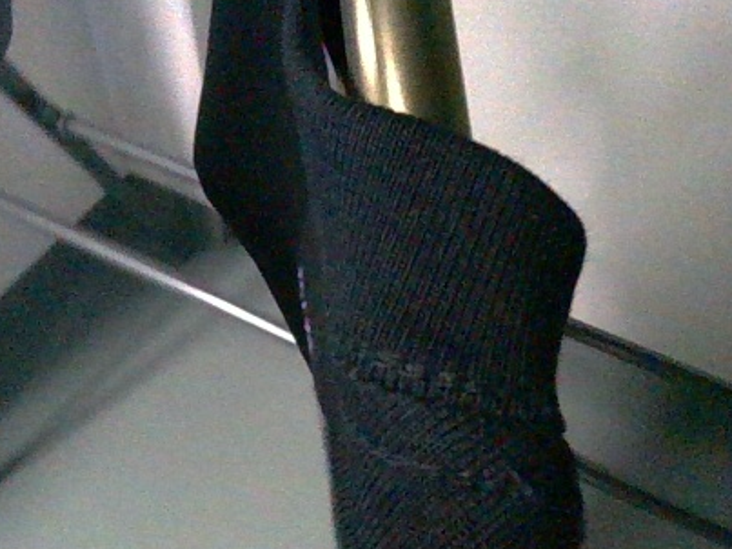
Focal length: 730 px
Query: I need the depth offset of point (287, 39) relative to point (527, 377), please. [mm]
Result: 41
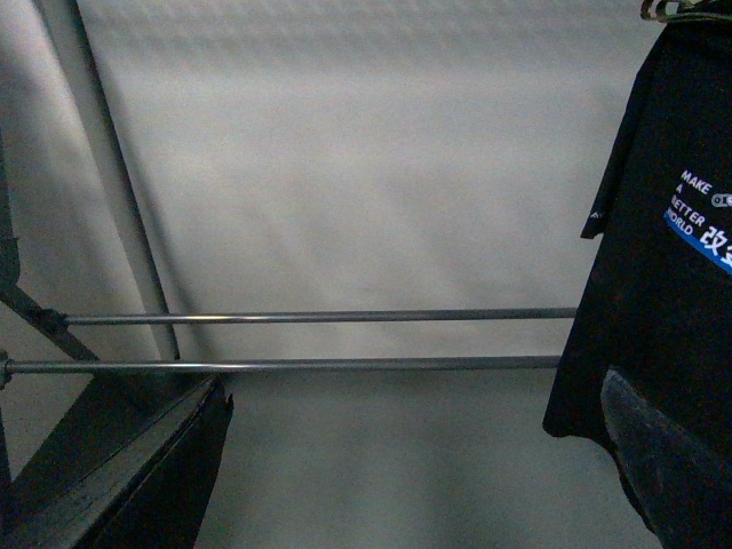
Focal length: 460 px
Query: I need the depth offset of point (53, 311) relative to point (62, 78), please. [mm]
Result: 255
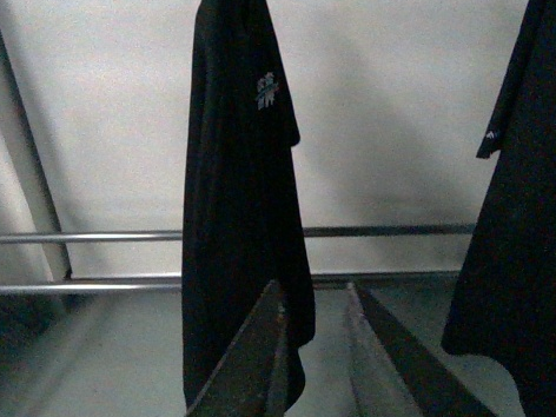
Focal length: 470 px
Query: I need the depth offset of point (482, 291) relative to point (550, 11), please. [mm]
Result: 226
